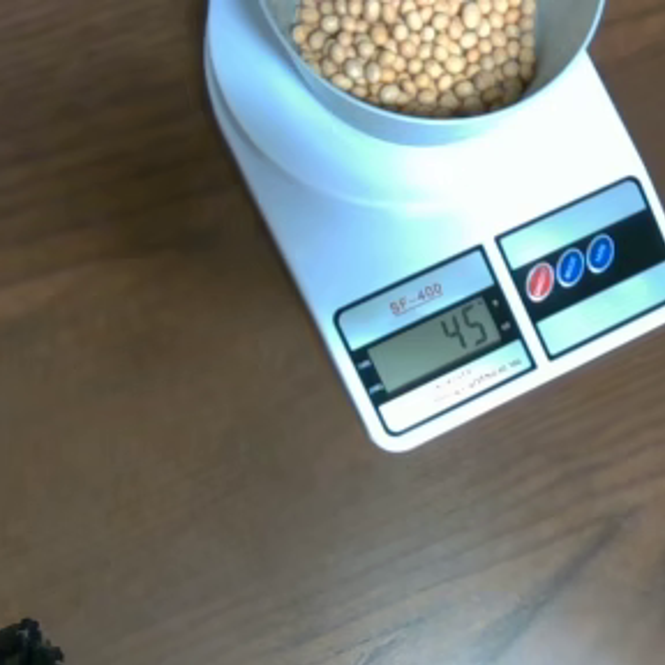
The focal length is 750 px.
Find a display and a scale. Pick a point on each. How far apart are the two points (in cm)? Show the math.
Display: pixel (449, 335), depth ≈ 30.2 cm
Scale: pixel (481, 250), depth ≈ 30.3 cm
Difference across the image ≈ 3.7 cm
Depth difference = 30.3 - 30.2 = 0.1 cm
Distance = sqrt(difference across the image^2 + depth difference^2) = sqrt(3.7^2 + 0.1^2) = 3.7 cm
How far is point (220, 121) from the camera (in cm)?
29.3
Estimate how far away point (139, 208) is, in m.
0.31
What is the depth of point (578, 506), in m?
0.32
